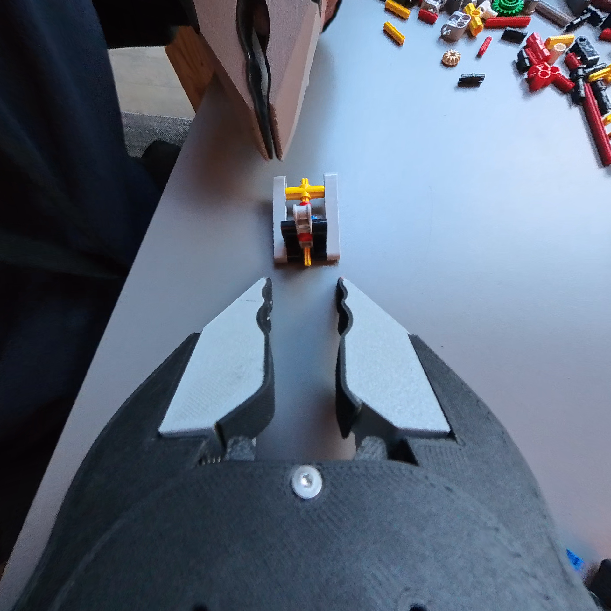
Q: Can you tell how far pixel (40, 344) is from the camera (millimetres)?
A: 170 millimetres, roughly.
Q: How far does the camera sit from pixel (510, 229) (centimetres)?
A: Looks like 15.8 centimetres.
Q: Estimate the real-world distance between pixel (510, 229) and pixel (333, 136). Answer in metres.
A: About 0.132 metres apart.
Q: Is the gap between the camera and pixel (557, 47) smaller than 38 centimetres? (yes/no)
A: yes
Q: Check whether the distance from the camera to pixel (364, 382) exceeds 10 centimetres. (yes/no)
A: no
